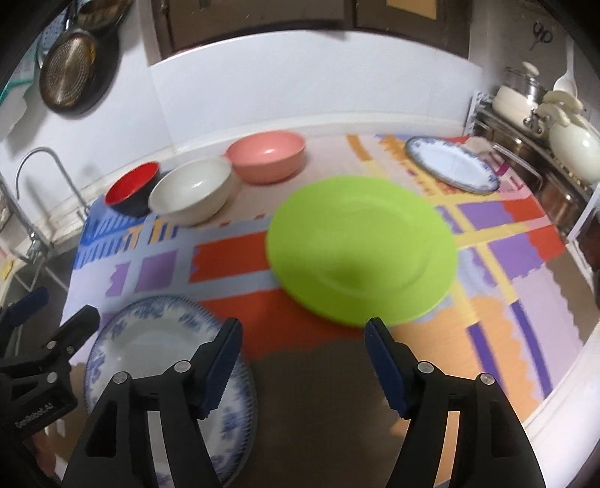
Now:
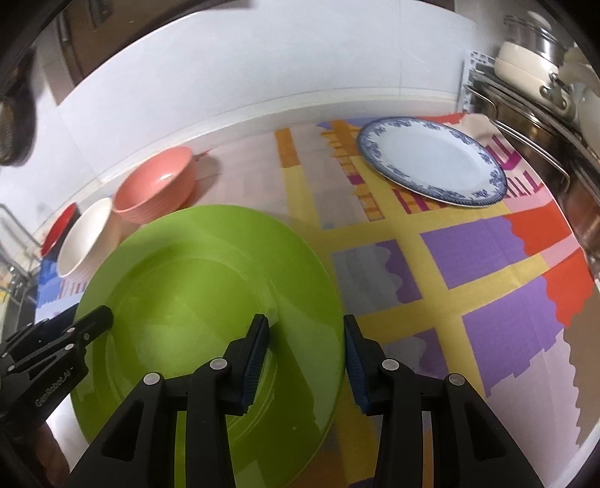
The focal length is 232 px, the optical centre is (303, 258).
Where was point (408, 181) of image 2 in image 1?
[443, 177]
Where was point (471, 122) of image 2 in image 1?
[474, 143]
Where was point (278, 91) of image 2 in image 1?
[350, 106]
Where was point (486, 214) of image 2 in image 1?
[488, 198]
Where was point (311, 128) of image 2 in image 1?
[372, 137]
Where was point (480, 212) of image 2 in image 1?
[485, 197]
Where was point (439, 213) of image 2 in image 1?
[463, 195]
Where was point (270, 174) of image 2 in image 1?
[354, 163]
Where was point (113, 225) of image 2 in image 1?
[231, 178]
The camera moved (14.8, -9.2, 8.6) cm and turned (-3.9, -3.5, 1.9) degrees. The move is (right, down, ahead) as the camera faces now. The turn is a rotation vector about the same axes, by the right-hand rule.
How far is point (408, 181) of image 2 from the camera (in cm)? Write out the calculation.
Match in image 1: (443, 177)
Lens distortion: too large to triangulate
Depth ≈ 21.8 cm
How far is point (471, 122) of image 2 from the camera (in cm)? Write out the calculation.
Match in image 1: (474, 143)
Lens distortion: too large to triangulate
Depth ≈ 27.8 cm
